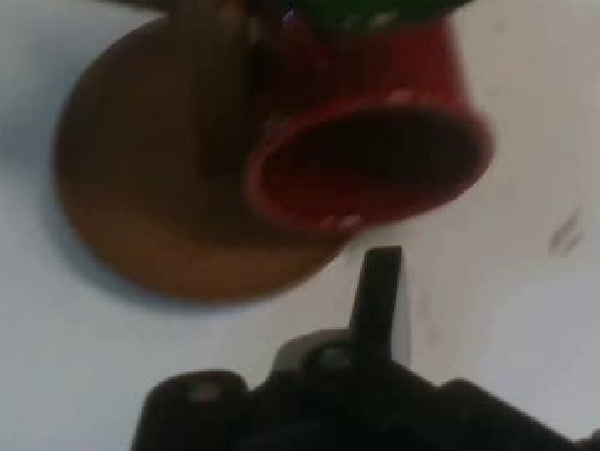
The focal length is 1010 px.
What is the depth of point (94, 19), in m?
0.504
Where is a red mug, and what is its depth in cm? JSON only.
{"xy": [376, 138], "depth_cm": 44.7}
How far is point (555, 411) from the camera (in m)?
0.445
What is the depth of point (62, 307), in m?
0.438
